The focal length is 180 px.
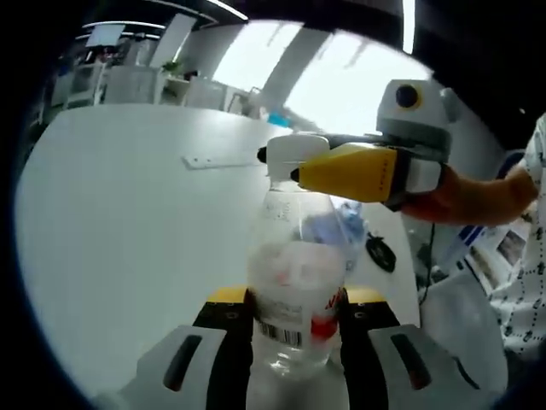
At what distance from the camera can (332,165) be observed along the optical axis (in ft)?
0.24

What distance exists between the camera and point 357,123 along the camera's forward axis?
2.24 meters

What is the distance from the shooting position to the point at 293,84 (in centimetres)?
245.4

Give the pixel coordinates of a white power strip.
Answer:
[213, 160]

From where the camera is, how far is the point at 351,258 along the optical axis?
341 mm

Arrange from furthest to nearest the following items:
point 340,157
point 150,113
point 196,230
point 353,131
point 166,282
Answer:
1. point 353,131
2. point 150,113
3. point 196,230
4. point 166,282
5. point 340,157

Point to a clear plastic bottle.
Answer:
(294,273)

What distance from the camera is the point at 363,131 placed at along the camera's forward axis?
2.24m

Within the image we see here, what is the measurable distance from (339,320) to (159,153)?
0.42 meters

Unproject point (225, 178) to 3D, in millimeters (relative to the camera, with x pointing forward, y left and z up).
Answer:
(357, 134, 64)

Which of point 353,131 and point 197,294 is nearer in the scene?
point 197,294

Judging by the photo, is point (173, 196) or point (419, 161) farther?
point (173, 196)

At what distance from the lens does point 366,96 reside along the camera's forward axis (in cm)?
204.9

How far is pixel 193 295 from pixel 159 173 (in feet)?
0.76

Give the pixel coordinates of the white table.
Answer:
(128,231)

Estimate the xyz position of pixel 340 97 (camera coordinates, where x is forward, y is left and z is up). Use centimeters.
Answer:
(223.0, -74.8, 164.3)

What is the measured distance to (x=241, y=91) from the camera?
276.9 cm

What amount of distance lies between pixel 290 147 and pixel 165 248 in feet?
0.61

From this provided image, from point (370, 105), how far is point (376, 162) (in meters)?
2.69

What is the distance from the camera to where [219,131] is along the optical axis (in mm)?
589
